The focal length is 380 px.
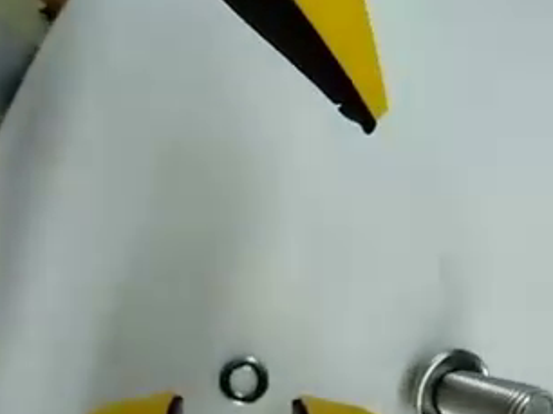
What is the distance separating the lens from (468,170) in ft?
0.570

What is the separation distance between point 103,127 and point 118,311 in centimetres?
8.4

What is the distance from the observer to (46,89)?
165mm

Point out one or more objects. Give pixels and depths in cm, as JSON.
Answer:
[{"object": "washer", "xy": [244, 380], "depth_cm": 13.9}]

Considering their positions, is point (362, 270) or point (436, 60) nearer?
point (362, 270)

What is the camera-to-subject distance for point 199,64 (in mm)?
175

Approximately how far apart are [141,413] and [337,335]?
0.086 m

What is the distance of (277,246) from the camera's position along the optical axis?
15.5 centimetres

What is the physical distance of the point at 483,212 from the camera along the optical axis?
169mm

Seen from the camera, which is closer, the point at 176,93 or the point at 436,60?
the point at 176,93

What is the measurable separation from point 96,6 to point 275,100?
122 millimetres

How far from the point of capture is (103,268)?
0.145 metres

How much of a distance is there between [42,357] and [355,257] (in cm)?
14.0

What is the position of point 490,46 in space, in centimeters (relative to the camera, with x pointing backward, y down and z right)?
(-20.1, -10.2, 13.9)

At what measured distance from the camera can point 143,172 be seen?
0.158m

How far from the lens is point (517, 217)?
0.560 feet

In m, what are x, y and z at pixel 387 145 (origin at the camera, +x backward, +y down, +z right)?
(-0.172, -0.029, 0.052)

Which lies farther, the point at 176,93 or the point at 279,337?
the point at 176,93
